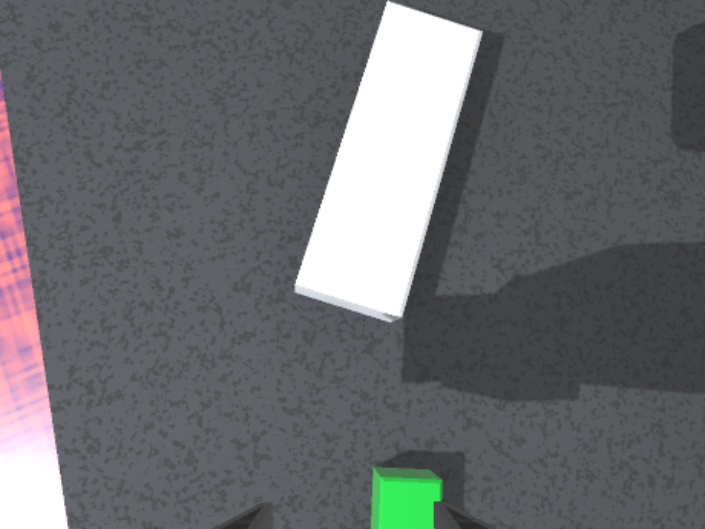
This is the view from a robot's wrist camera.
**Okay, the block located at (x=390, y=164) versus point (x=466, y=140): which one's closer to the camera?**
the block located at (x=390, y=164)

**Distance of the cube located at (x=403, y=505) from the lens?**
18.2 cm

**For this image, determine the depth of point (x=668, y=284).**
22.5 cm

